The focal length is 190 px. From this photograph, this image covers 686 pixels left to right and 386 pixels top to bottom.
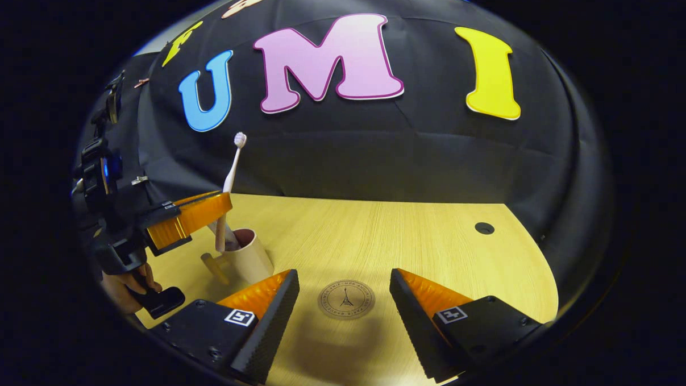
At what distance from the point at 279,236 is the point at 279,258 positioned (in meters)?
0.086

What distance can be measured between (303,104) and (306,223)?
34.9cm

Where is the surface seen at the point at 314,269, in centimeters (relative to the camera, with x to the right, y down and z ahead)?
(-5.5, 16.4, 32.0)

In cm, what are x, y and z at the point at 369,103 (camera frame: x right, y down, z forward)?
(6.1, -23.2, 37.4)

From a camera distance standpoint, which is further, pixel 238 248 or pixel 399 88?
pixel 399 88

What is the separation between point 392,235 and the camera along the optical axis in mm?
390

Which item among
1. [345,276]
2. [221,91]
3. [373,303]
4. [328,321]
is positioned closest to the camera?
[328,321]

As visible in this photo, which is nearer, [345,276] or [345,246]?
[345,276]

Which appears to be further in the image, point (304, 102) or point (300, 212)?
point (300, 212)

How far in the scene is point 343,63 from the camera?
0.319m

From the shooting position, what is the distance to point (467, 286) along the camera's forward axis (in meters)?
0.216

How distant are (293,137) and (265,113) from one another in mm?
116

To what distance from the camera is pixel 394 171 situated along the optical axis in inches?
18.63

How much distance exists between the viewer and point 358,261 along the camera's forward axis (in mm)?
329

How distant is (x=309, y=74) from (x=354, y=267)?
1.603ft

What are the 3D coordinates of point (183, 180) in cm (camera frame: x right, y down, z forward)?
(-74.9, -6.9, 62.1)

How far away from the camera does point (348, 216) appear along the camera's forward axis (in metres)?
0.487

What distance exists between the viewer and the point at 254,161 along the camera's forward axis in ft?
1.825

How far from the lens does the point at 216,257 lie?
338mm

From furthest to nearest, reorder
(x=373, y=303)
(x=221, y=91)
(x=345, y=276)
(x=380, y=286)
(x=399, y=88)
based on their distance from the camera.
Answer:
1. (x=221, y=91)
2. (x=399, y=88)
3. (x=345, y=276)
4. (x=380, y=286)
5. (x=373, y=303)

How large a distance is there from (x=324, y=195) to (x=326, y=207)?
5.6cm

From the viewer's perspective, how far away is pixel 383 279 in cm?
27.9

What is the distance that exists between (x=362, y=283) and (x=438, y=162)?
36.8 centimetres
